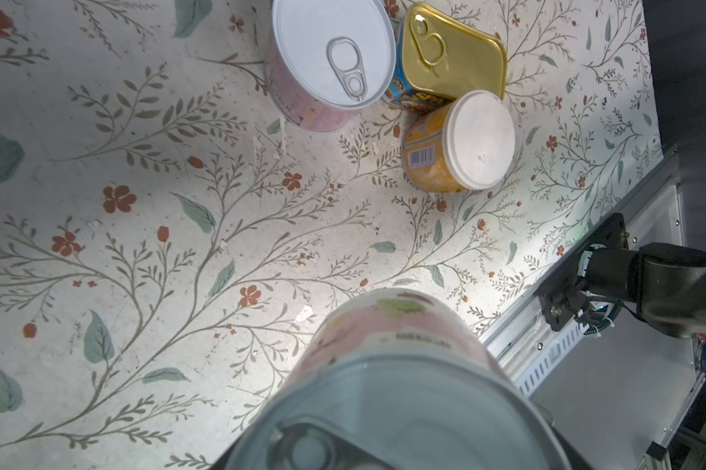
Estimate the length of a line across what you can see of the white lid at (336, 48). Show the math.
True size ≈ 7.2 cm
Endpoints: (278, 48), (394, 48)
Size in the image = 394 - 278 = 116 px
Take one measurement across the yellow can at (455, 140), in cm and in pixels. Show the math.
True size ≈ 6.4 cm
Endpoints: (439, 109), (482, 188)
Size in the image = √((482 - 439)² + (188 - 109)²) = 90 px
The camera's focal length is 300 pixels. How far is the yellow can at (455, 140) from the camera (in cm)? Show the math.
Depth = focal length · true size / size in the image = 300 · 6.4 / 90 = 21.3 cm
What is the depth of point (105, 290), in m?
0.185
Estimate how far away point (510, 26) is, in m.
0.314
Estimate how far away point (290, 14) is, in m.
0.163
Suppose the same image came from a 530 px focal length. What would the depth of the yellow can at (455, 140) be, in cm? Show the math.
Depth = focal length · true size / size in the image = 530 · 6.4 / 90 = 37.7 cm
